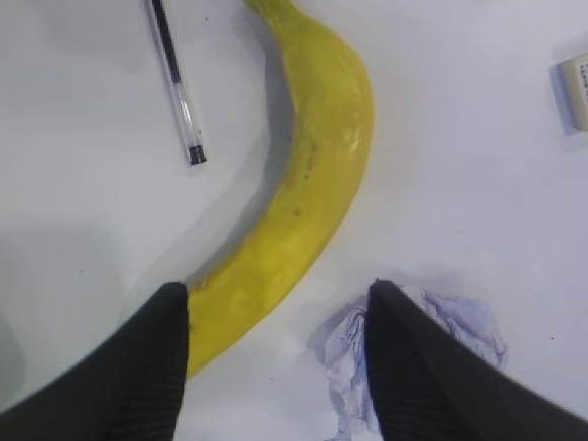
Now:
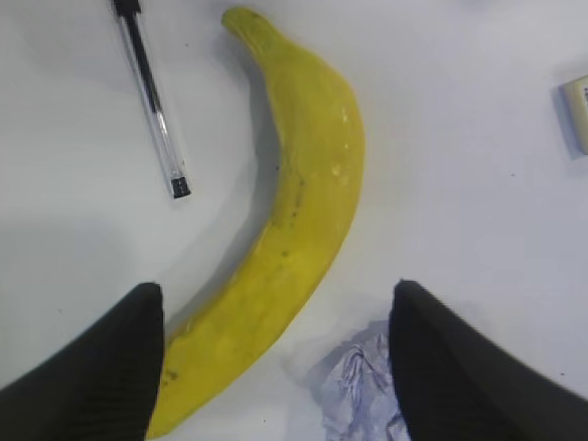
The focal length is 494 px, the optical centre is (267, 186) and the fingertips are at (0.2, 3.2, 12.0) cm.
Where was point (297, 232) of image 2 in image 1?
[309, 193]
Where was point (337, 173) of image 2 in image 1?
[347, 139]
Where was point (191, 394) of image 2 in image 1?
[208, 345]
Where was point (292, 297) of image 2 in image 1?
[303, 255]
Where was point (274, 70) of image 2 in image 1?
[290, 43]
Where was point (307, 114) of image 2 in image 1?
[321, 83]
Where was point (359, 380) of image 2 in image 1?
[362, 337]
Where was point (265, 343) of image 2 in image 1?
[277, 297]
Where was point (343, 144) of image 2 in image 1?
[354, 113]
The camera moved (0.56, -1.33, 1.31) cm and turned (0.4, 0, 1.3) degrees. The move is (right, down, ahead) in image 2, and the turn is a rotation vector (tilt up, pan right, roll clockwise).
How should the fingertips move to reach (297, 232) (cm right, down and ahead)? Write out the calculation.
Match in image 1: (309, 193)
Lens distortion: small
Without the rotation = (309, 193) rotated by (-0.4, 0, -1.3) degrees = (309, 195)
Disparity in y = 195 - 232 = -37 px
Pixels from centre = 195 - 186 = 9 px
Depth = (focal length * move down - pixels from centre * move ahead) / disparity = (494 * (-1.33) - 9 * 1.31) / (-37) = (-657.02 - 11.79) / (-37) = -668.81 / (-37) = 18.1 cm
Right of the camera = (x - centre x) * depth / focal length = (297 - 267) * 18.1 / 494 = 1.1 cm
Down from the camera = (y - centre y) * depth / focal length = (232 - 186) * 18.1 / 494 = 1.7 cm
Offset = (right, down, depth) - fingertips = (1.1, 1.7, 18.1) - (0.2, 3.2, 12.0) = (0.9, -1.5, 6.1) cm
Between the fingers? no
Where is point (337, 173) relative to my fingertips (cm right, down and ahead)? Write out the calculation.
Match in image 1: (347, 139)
Lens distortion: small
Without the rotation = (347, 139) rotated by (-0.4, 0, -1.3) degrees = (346, 141)
Disparity in y = 141 - 173 = -32 px
Pixels from centre = 141 - 186 = -45 px
Depth = (focal length * move down - pixels from centre * move ahead) / disparity = (494 * (-1.33) - (-45) * 1.31) / (-32) = (-657.02 - (-58.95)) / (-32) = -598.07 / (-32) = 18.7 cm
Right of the camera = (x - centre x) * depth / focal length = (337 - 267) * 18.7 / 494 = 2.6 cm
Down from the camera = (y - centre y) * depth / focal length = (173 - 186) * 18.7 / 494 = -0.5 cm
Offset = (right, down, depth) - fingertips = (2.6, -0.5, 18.7) - (0.2, 3.2, 12.0) = (2.4, -3.7, 6.7) cm
Between the fingers? no
